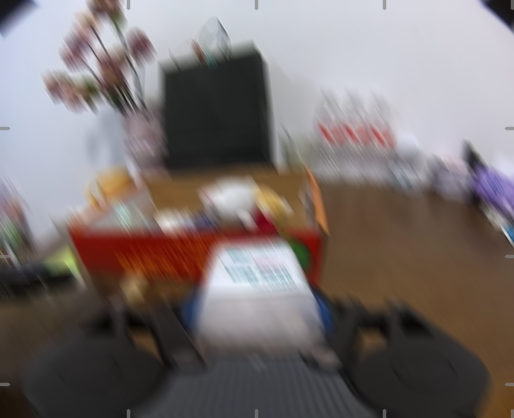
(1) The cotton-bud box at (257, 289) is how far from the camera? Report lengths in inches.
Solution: About 4.0 in.
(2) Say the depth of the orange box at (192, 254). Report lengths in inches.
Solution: About 9.4 in.
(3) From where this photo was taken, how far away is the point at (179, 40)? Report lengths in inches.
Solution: About 19.3 in.
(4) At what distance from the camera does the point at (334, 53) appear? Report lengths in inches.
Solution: About 17.6 in.
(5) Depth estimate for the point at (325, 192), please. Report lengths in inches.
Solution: About 19.9 in.
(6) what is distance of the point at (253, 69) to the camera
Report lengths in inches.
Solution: About 16.3 in.
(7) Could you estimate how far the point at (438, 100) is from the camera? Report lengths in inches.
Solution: About 16.8 in.
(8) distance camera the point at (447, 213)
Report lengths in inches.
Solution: About 15.0 in.
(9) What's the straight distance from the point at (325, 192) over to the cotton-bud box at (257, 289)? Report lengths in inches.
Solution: About 17.5 in.
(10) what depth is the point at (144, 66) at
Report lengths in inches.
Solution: About 21.3 in.
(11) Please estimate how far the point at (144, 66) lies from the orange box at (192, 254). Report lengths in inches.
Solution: About 26.5 in.
